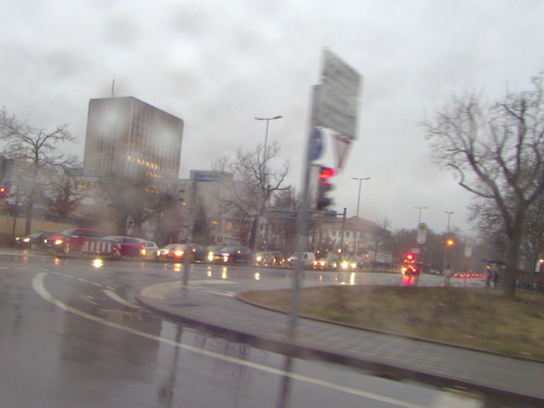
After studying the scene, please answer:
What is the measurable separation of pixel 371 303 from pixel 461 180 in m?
15.6

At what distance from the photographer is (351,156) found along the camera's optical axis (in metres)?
10.5

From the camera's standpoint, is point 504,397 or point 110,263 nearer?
point 504,397

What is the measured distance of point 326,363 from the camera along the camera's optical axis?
27.7 feet

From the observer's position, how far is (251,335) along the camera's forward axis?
9444mm

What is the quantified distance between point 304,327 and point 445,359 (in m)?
2.78

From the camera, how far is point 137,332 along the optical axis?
8.72 meters

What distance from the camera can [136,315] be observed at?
10910mm

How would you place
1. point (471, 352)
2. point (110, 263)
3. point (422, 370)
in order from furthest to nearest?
point (110, 263) > point (471, 352) > point (422, 370)

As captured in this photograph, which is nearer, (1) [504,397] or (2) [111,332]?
(1) [504,397]

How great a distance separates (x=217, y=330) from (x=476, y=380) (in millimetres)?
4537

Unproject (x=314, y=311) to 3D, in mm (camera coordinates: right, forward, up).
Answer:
(1036, 12863, -2548)

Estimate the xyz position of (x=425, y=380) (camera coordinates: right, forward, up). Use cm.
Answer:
(229, 792, -256)

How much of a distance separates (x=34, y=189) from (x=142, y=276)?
4083 cm

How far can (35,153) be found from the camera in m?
52.7

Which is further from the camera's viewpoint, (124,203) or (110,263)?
(124,203)

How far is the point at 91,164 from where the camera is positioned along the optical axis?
28546 mm

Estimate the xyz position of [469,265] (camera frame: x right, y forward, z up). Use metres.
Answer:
(15.71, 43.50, -4.89)

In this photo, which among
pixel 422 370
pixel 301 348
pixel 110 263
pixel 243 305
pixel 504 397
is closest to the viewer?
pixel 504 397

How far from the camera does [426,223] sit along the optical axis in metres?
30.6

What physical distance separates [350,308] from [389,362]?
16.6ft

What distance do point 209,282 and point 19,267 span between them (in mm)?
6420

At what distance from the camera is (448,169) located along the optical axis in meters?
26.4
